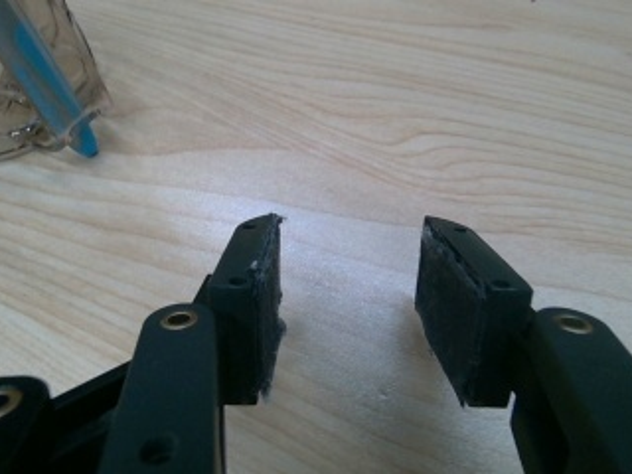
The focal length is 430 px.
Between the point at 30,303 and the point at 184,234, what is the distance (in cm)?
4.8

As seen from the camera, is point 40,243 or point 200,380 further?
point 40,243

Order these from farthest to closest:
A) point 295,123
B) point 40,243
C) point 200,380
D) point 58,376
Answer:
point 295,123 > point 40,243 > point 58,376 > point 200,380

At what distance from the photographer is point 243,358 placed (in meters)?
0.075

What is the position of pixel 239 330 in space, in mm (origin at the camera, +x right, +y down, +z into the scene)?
(-13, 16, 74)

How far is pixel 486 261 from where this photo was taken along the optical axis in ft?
0.255

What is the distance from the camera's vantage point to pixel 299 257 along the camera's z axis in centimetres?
12.6

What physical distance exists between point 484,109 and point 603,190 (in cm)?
4.7

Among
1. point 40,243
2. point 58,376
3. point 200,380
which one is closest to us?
point 200,380

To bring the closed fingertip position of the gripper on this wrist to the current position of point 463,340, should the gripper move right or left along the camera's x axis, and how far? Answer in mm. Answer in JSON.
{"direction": "right", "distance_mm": 18}

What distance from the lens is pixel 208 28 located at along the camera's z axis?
188 mm

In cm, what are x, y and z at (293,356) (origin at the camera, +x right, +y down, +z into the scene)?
(-0.6, 3.1, 11.1)

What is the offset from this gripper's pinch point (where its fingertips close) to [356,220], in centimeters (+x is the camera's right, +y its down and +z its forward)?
(0.4, -1.2, 1.9)

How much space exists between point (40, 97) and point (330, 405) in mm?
117

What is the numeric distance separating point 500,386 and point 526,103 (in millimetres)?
116

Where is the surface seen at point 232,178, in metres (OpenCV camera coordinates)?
(-0.028, -0.019, 0.143)

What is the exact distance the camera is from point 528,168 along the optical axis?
138 mm

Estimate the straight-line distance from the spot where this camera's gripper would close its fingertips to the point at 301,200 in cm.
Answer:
3.3

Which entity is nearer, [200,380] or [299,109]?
[200,380]

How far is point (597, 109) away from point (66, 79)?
0.175 metres

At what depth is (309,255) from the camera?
126mm

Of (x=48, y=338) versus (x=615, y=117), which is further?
(x=615, y=117)

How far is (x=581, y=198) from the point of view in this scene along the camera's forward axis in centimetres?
13.1

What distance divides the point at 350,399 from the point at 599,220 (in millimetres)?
91

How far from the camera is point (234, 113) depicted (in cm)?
15.9

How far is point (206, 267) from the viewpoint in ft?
0.413

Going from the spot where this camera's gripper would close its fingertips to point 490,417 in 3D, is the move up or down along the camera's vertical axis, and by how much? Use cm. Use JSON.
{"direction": "down", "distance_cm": 3.6}
